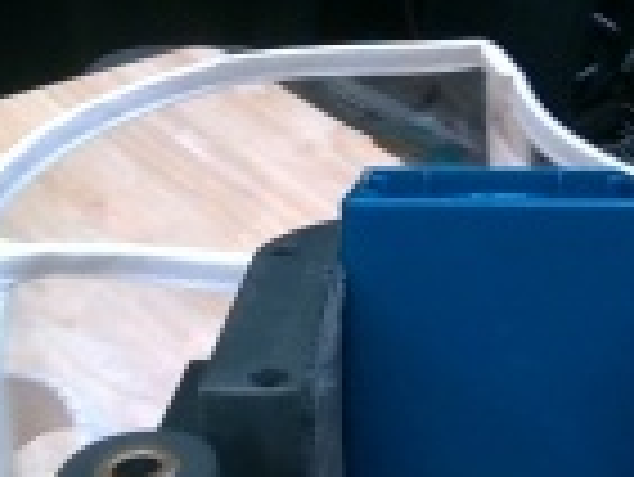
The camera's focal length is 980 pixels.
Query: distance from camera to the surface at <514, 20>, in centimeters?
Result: It's 165.2 cm away.
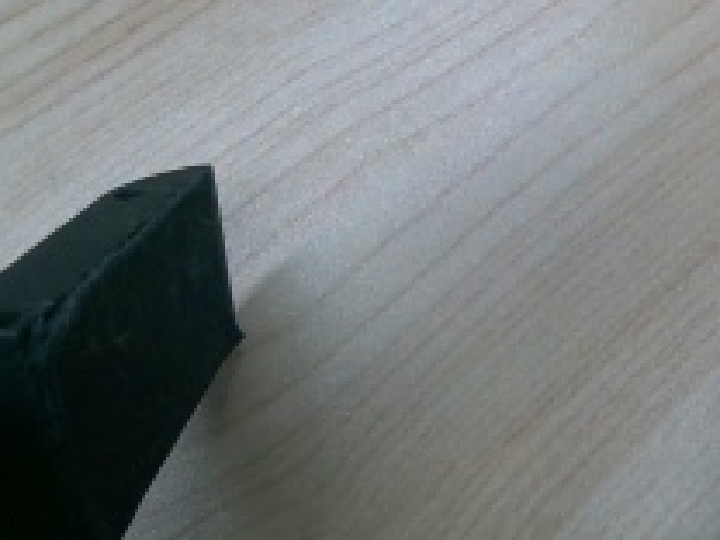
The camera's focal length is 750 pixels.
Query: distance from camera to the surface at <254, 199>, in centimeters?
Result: It's 11.3 cm away.
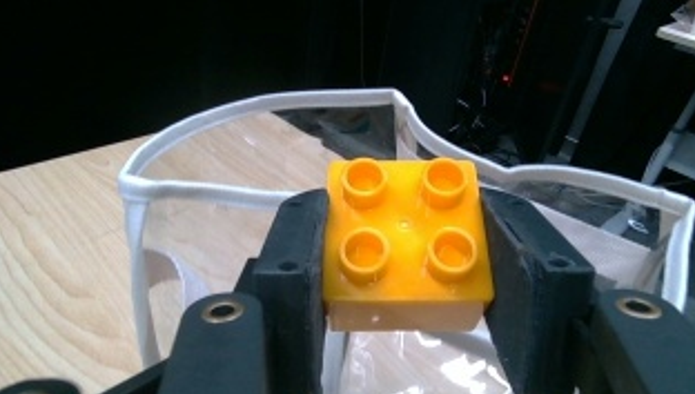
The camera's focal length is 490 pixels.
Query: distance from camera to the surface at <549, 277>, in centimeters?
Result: It's 6.8 cm away.
